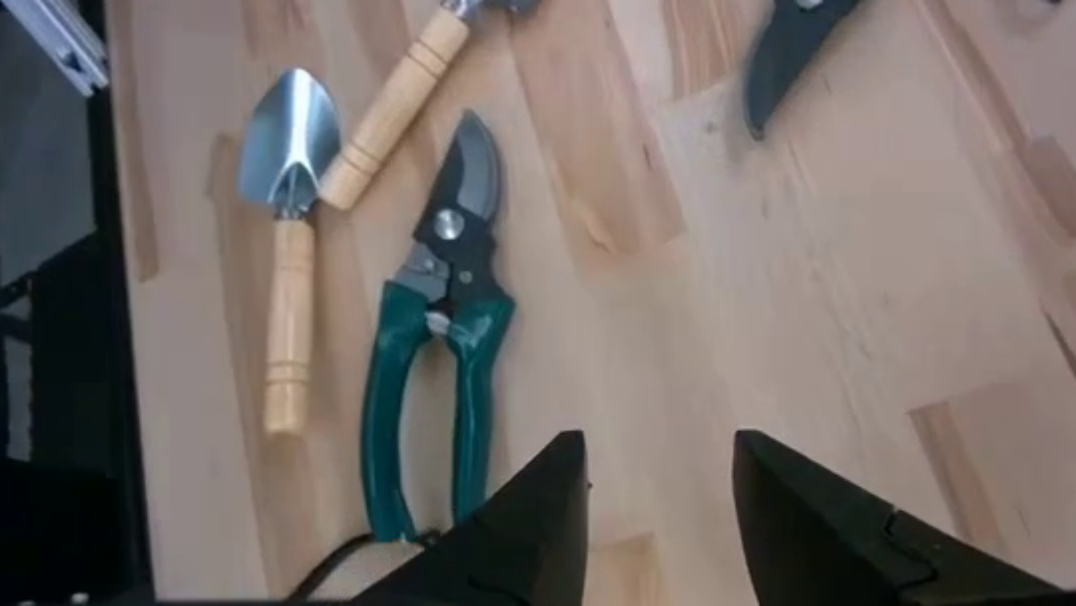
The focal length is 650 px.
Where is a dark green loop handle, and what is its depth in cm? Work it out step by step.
Position in the image: (481, 319)
Edges: (452, 506), (484, 301)
Size in the image = √((484 - 452)² + (506 - 301)²) = 207 px
Actual size ≈ 7.3 cm
Depth = focal length × actual size / size in the image = 650 × 7.3 / 207 = 22.9 cm
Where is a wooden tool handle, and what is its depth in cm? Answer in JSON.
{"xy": [289, 331], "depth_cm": 25.6}
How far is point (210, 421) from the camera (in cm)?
29.0
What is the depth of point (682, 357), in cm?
21.7
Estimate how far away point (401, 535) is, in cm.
22.5
